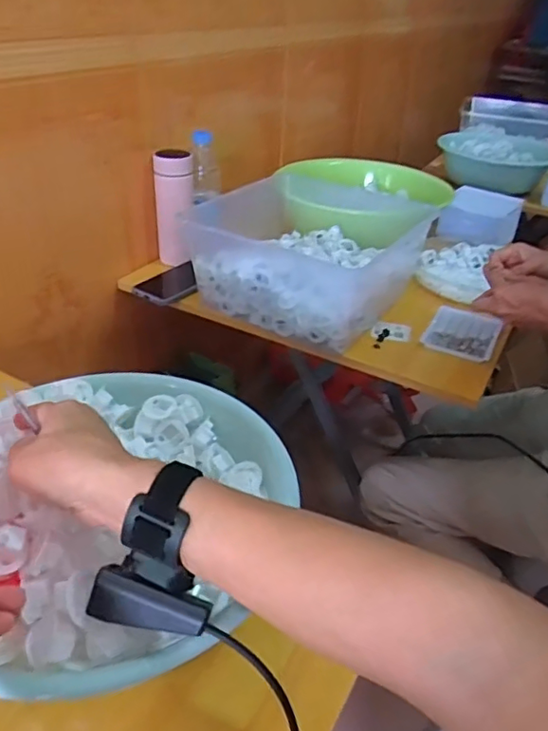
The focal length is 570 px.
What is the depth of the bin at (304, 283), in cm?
91.0
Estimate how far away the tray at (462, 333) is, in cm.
84.3
